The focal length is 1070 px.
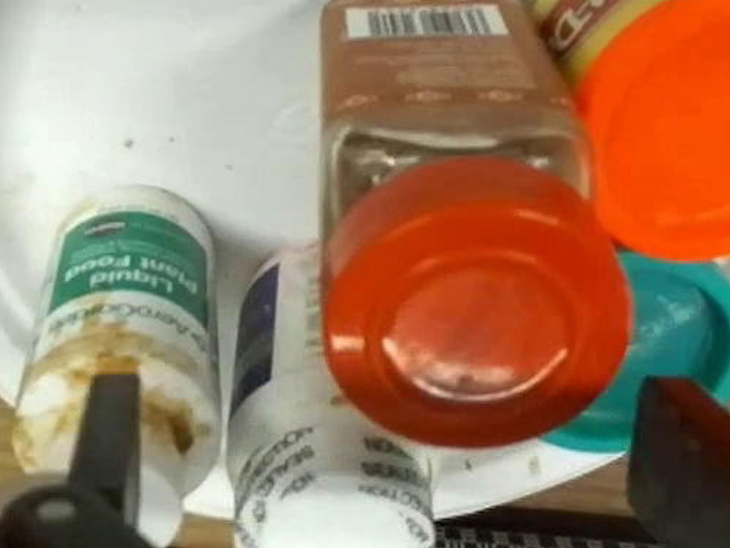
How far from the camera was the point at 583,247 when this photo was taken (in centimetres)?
15.2

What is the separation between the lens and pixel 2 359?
0.262 meters

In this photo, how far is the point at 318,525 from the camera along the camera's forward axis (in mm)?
207

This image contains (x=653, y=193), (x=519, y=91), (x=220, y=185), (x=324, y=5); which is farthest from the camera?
(x=220, y=185)

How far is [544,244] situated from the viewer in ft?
0.494

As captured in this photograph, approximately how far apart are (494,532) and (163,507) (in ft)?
0.459

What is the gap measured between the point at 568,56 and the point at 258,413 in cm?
9.2

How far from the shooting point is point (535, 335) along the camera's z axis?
155 millimetres

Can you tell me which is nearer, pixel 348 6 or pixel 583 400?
pixel 583 400

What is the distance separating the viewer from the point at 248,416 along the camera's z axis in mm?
221

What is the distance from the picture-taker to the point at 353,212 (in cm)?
16.3

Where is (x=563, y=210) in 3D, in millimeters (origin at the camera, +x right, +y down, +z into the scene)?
(27, -9, 153)

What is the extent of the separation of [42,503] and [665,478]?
9.0cm

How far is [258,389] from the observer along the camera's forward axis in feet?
0.737

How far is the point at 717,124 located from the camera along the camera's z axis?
7.86 inches

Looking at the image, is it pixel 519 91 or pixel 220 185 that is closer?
pixel 519 91

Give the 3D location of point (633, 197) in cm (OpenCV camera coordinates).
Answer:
(4.8, -1.4, 20.5)

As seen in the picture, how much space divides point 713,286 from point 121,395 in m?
0.126

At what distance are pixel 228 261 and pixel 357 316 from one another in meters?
0.123

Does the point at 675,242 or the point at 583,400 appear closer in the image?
the point at 583,400

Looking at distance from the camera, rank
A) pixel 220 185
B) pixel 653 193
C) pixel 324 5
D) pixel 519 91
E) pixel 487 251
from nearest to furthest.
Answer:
pixel 487 251
pixel 519 91
pixel 653 193
pixel 324 5
pixel 220 185

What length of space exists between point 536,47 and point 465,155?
0.137 feet

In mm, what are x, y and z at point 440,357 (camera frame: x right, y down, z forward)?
(10, 12, 156)
